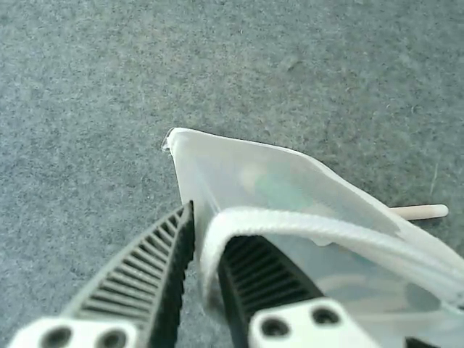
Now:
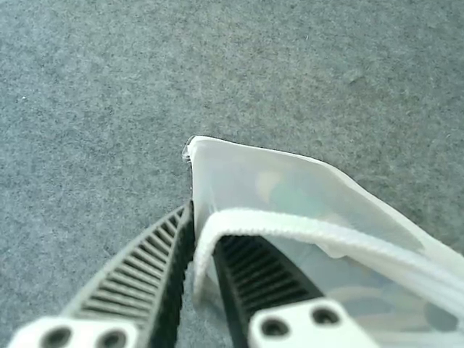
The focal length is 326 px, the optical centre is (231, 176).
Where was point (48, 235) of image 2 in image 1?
[12, 267]
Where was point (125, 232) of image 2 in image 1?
[90, 251]
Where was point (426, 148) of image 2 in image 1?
[369, 121]
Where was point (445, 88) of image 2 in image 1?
[380, 60]
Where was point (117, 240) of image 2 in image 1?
[82, 260]
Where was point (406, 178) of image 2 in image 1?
[354, 153]
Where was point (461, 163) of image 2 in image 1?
[405, 130]
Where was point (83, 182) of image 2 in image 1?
[40, 209]
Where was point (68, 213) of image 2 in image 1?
[30, 242]
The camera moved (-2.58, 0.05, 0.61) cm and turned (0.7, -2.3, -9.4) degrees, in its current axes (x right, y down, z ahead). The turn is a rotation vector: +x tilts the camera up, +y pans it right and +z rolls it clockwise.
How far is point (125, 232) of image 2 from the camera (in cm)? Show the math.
Match in image 1: (90, 251)
Lens distortion: small
Corrected for the turn = (90, 251) rotated by (-0.7, 2.3, 9.4) degrees = (94, 231)
Parallax in x = 94 - 125 = -31 px
Pixels from centre = 94 - 231 = -137 px
Depth = (focal length * move right - pixels from centre * move ahead) / parallax = (326 * (-2.58) - (-137) * 0.61) / (-31) = (-841.08 - (-83.57)) / (-31) = -757.51 / (-31) = 24.4 cm
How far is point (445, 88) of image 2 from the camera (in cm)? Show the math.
Match in image 1: (380, 60)
Lens distortion: small
Corrected for the turn = (380, 60) rotated by (-0.7, 2.3, 9.4) degrees = (413, 89)
Parallax in x = 413 - 445 = -32 px
Pixels from centre = 413 - 231 = 182 px
Depth = (focal length * move right - pixels from centre * move ahead) / parallax = (326 * (-2.58) - 182 * 0.61) / (-32) = (-841.08 - 111.02) / (-32) = -952.1 / (-32) = 29.8 cm
